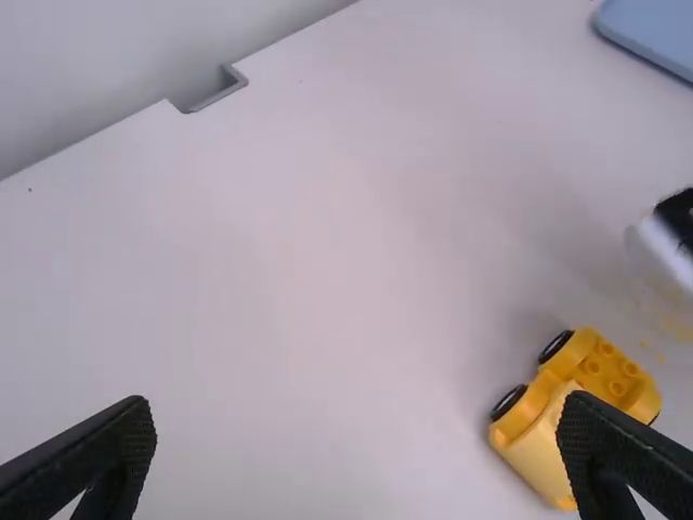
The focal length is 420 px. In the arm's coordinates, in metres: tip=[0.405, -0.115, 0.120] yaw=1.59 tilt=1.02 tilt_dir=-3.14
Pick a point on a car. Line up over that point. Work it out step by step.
Car: at (578, 362)
Spot straight below the gripper: (351, 483)
Offset right in the picture ≈ 0.125 m
Offset up in the picture ≈ 0.057 m
Picture right, in the arm's axes = (cos(yaw), sin(yaw)) = (cos(1.59), sin(1.59)) = (-0.019, 1.000)
Picture up, in the arm's axes = (-sin(yaw), cos(yaw)) = (-1.000, -0.019)
Move = offset right × picture right + offset up × picture up = 0.125 × (-0.019, 1.000) + 0.057 × (-1.000, -0.019) = (-0.059, 0.124) m
Goal = tip + move = (0.405, -0.115) + (-0.059, 0.124) = (0.346, 0.009) m
Distance to move = √((-0.059)² + 0.124²) = 0.137 m
Lined up already (within 0.02 m)? 0.137 ≥ 0.02, so no
